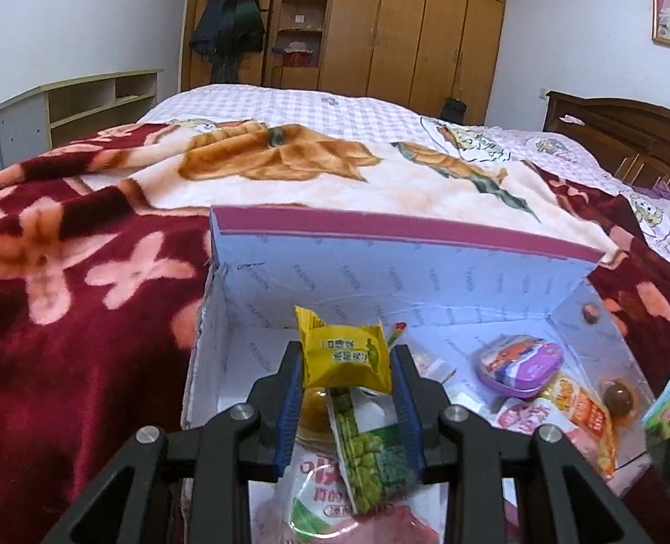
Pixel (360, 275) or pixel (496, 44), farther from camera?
Pixel (496, 44)
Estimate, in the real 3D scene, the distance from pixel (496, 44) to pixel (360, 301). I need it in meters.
3.279 m
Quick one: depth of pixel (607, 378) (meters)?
0.172 m
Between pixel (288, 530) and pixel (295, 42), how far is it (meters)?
3.245 m
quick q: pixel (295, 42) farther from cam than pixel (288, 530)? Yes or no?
Yes
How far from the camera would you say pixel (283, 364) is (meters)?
0.102 m
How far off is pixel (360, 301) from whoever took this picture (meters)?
0.198 m
